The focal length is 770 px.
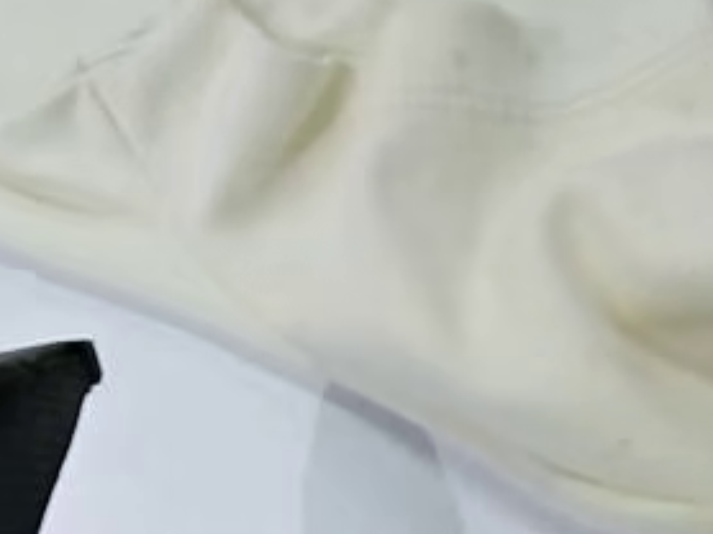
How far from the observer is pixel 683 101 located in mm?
115

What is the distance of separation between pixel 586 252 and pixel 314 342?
1.75 inches

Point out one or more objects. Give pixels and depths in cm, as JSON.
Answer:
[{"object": "folded sleeve", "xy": [352, 80], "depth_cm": 15.0}]

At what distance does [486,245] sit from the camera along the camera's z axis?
114 mm

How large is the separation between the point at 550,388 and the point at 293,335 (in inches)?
1.81

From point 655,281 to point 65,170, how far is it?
0.406 ft

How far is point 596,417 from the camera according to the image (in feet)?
0.307

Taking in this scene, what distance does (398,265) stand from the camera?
0.383ft

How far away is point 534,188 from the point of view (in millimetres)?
116

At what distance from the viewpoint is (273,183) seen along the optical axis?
5.69 inches

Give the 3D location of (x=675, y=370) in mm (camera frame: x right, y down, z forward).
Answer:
(41, 13, 93)

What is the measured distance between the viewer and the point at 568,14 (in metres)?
0.139

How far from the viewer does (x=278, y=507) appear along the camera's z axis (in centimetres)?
14.9

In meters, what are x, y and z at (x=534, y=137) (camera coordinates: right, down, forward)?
(0.028, -0.021, 0.123)

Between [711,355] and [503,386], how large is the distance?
28mm
